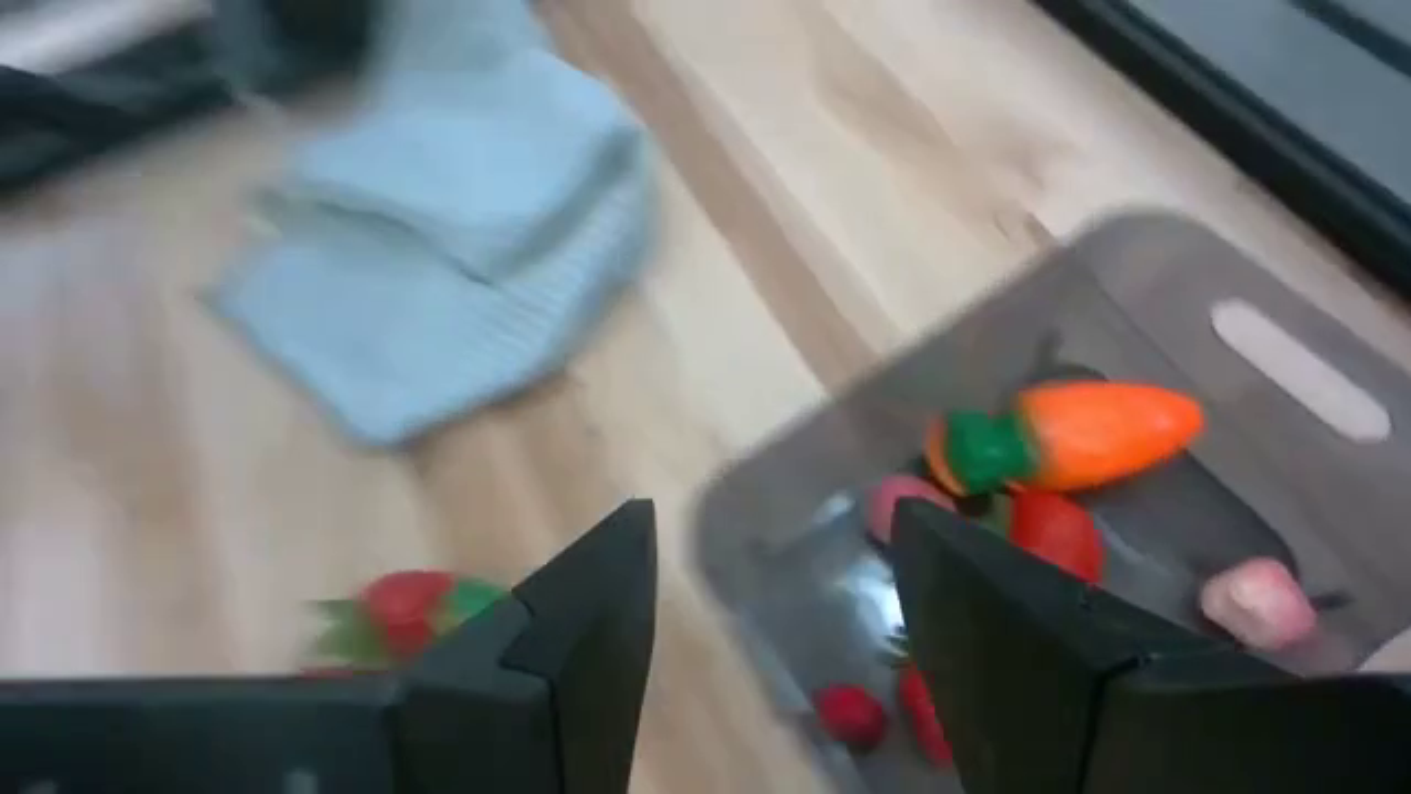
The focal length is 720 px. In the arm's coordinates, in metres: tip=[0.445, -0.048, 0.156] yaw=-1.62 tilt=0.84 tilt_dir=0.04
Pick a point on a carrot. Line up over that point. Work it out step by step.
Carrot: pixel (1079, 433)
Going straight down, the gripper lands at: (785, 669)
Gap right in the picture ≈ 0.106 m
Gap up in the picture ≈ 0.071 m
Picture right, in the arm's axes = (cos(yaw), sin(yaw)) = (cos(-1.62), sin(-1.62)) = (-0.049, -0.999)
Picture up, in the arm's axes = (-sin(yaw), cos(yaw)) = (0.999, -0.049)
Move = gap right × picture right + gap up × picture up = 0.106 × (-0.049, -0.999) + 0.071 × (0.999, -0.049) = (0.066, -0.109) m
Target = tip + move = (0.445, -0.048) + (0.066, -0.109) = (0.511, -0.157) m
Length of the move = √(0.066² + (-0.109)²) = 0.127 m
Lined up before the move (within 0.02 m)? 0.127 ≥ 0.02, so no
